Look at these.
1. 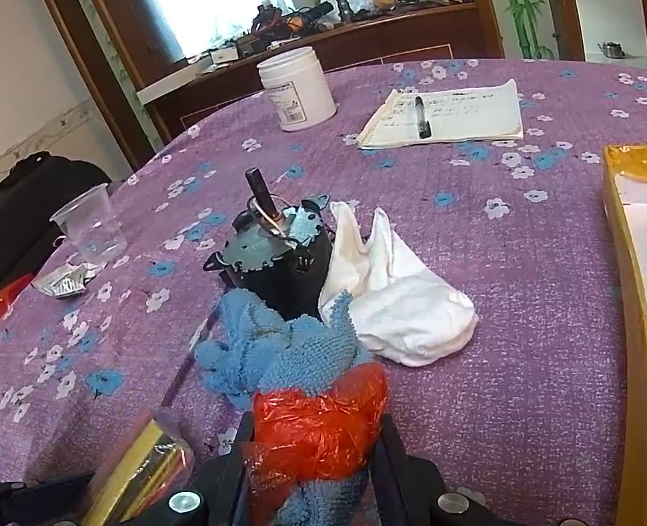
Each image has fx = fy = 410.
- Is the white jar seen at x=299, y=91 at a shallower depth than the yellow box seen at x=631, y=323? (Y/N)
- N
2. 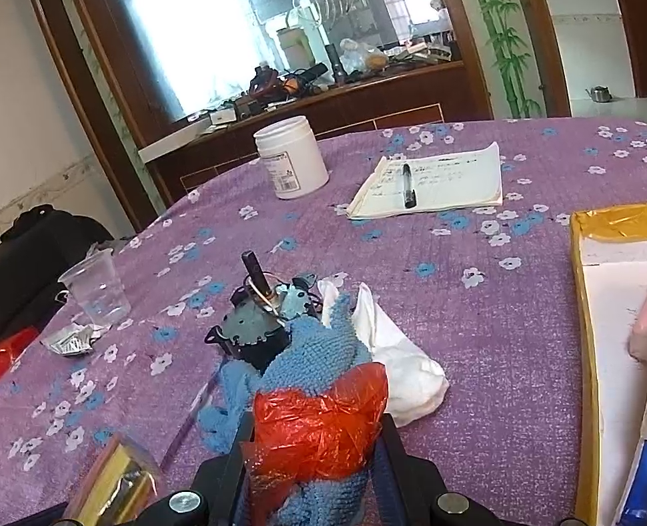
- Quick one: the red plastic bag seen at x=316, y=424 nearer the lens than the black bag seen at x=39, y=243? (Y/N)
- Y
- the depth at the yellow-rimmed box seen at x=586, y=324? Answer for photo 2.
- Its depth is about 16.1 cm.
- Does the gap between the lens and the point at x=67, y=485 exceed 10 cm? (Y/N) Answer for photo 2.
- Y
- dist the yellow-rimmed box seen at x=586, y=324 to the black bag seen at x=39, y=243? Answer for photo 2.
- They're about 161.0 cm apart.
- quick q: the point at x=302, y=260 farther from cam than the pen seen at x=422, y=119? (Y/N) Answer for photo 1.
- N
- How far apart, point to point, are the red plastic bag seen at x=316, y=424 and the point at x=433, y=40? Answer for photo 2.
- That's roughly 128.7 cm.
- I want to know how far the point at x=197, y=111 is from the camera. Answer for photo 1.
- It's about 138.1 cm away.
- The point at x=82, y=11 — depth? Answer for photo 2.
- It's about 121.0 cm away.
